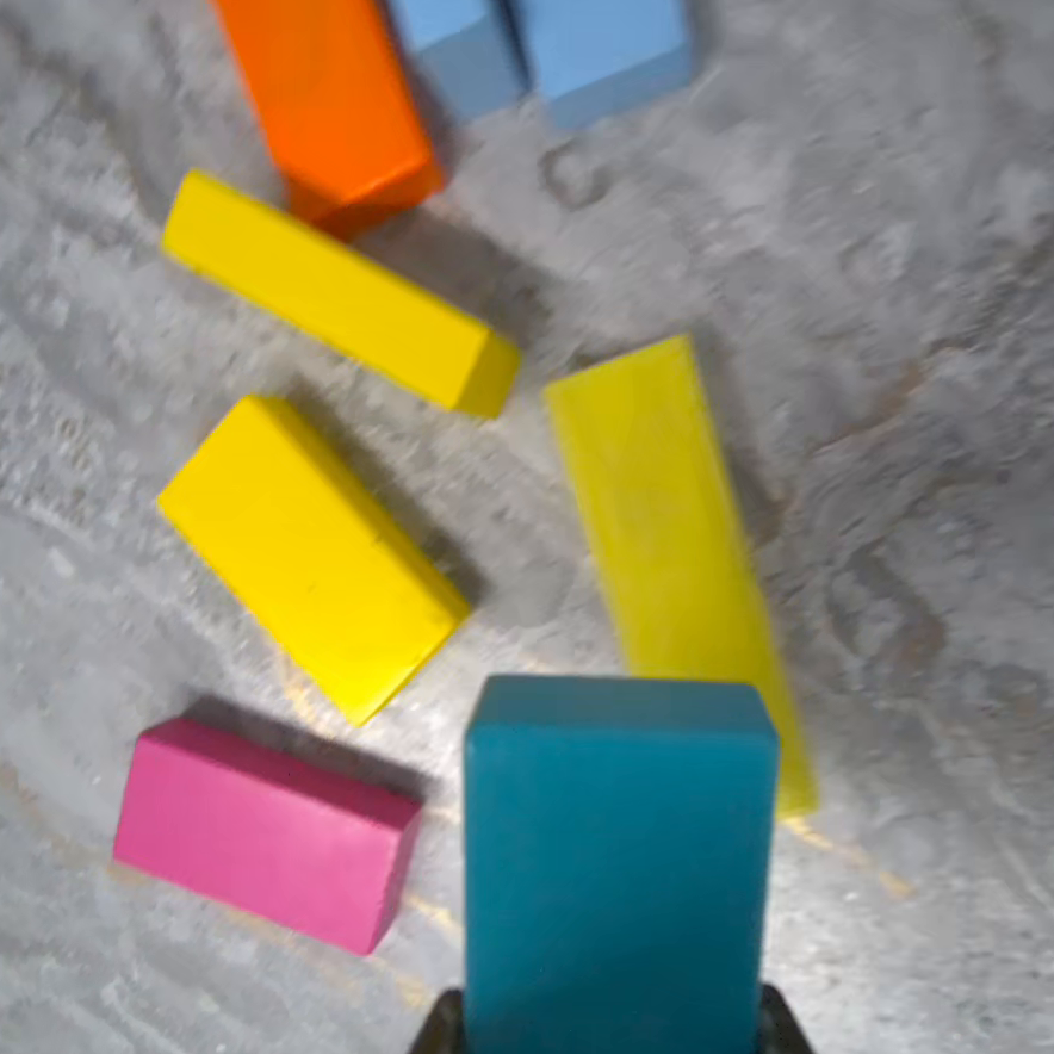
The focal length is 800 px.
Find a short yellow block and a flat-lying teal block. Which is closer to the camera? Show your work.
Short yellow block: at (265, 502), depth ≈ 16.2 cm
Flat-lying teal block: at (622, 776), depth ≈ 7.7 cm
Depths: 7.7 < 16.2
Closer: flat-lying teal block
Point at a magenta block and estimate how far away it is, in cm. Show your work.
Location: (273, 836)
Opposite edges: (128, 784), (402, 882)
Apparent size = sqrt((402 - 128)^2 + (882 - 784)^2) = 291 px
True size ≈ 6.2 cm
Depth = focal length * true size / apparent size = 800 * 6.2 / 291 = 17.0 cm
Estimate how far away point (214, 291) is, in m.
0.174
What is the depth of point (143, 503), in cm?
18.0
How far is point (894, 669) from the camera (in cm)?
16.7
